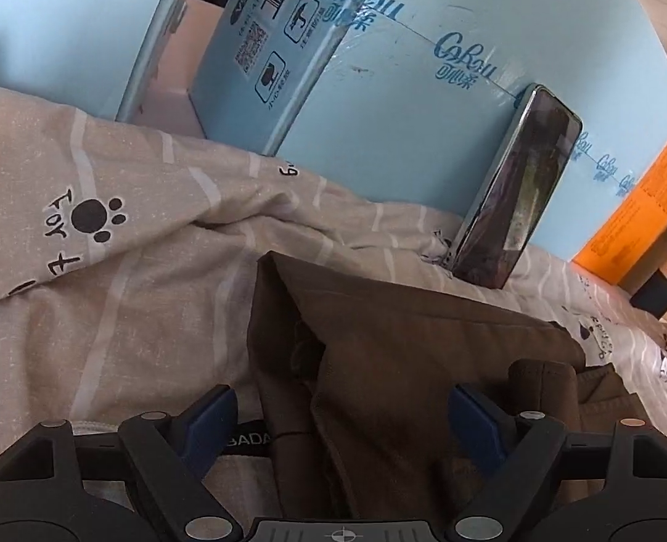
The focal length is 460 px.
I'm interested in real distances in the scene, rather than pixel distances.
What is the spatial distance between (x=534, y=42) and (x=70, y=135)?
0.267 meters

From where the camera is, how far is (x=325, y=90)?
0.225 m

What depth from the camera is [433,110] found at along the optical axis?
0.262 m

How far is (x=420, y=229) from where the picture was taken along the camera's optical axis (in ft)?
1.024

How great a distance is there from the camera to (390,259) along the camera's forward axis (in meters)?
0.253

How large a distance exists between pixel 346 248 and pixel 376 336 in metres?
0.077

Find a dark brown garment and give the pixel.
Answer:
[405, 351]

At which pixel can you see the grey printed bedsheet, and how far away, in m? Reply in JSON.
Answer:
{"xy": [97, 290], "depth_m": 0.141}

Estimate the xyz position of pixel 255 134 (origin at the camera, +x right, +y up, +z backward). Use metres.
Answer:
(-0.044, 0.077, -0.251)

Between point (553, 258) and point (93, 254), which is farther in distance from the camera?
point (553, 258)

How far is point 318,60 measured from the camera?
0.696 feet

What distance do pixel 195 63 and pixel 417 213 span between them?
26.8 centimetres

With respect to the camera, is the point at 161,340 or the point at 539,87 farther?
the point at 539,87

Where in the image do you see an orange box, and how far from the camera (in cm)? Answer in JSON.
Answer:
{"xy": [652, 191], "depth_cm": 55.1}

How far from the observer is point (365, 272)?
23.4 centimetres

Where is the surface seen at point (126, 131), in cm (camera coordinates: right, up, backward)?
(-9.2, 6.2, -18.4)

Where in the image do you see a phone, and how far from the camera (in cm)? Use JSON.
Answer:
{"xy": [516, 191], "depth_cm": 30.8}

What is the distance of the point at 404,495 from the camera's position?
5.11 inches

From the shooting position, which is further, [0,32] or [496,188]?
[496,188]

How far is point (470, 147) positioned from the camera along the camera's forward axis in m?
0.297

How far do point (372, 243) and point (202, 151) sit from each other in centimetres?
10.7
